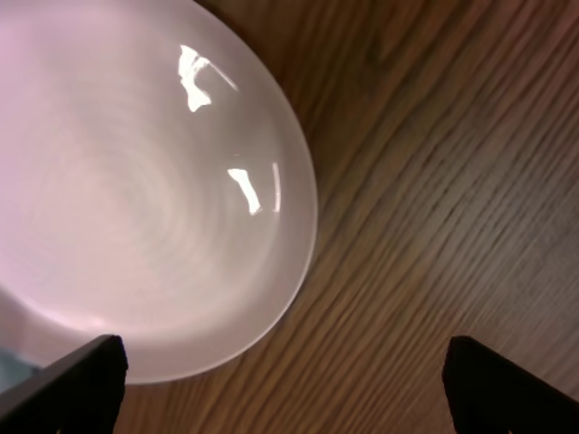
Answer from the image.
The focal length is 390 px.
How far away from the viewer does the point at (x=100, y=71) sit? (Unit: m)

0.154 meters.

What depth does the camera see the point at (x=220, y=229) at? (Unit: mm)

184 millimeters.

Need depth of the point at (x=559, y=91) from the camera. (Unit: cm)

16.1 centimeters.

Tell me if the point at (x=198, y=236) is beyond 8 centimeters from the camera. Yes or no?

Yes.

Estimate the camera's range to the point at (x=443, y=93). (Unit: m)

0.160 meters.

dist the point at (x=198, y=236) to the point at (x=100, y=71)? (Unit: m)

0.082 meters.

